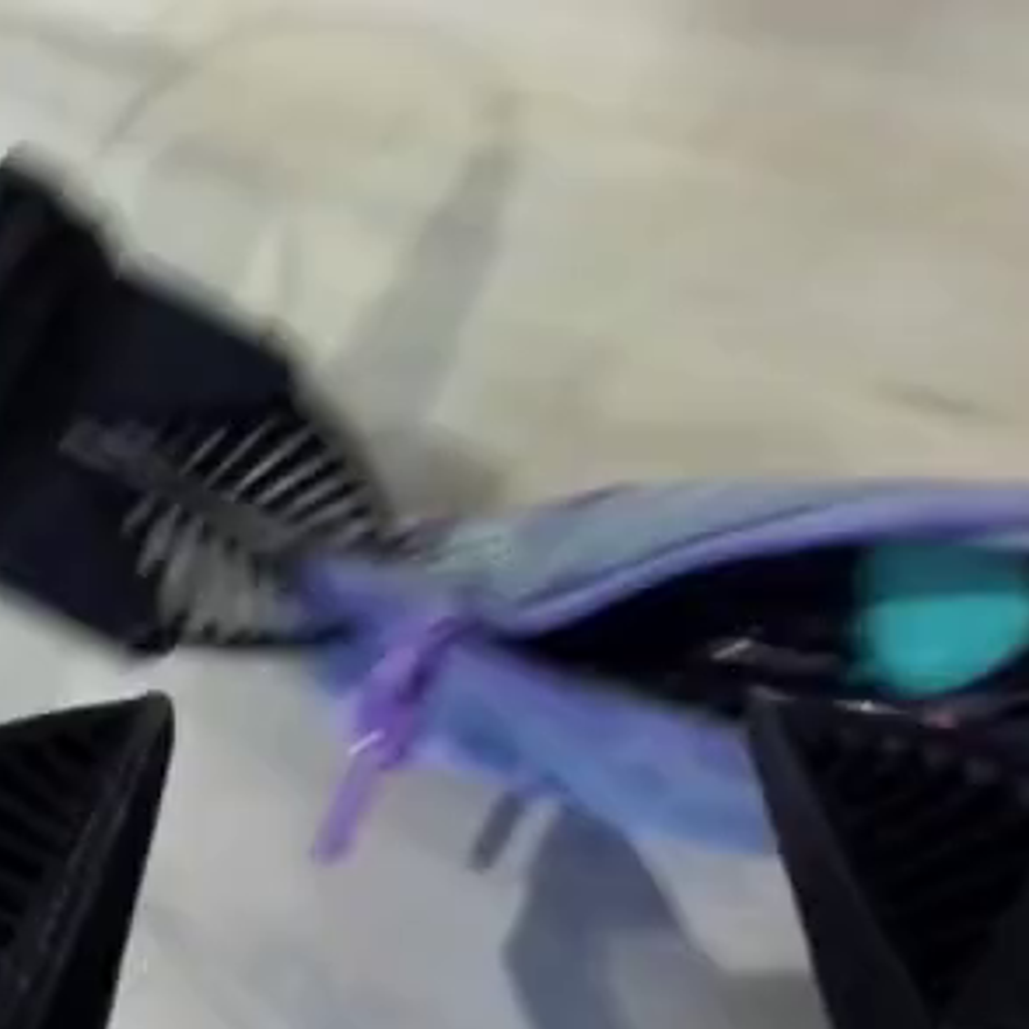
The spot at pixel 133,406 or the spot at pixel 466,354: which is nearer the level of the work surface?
the spot at pixel 466,354
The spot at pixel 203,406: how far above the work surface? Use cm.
around 12.4 cm
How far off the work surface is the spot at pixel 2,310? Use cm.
around 15.9 cm
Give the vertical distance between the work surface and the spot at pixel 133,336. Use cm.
around 13.4 cm
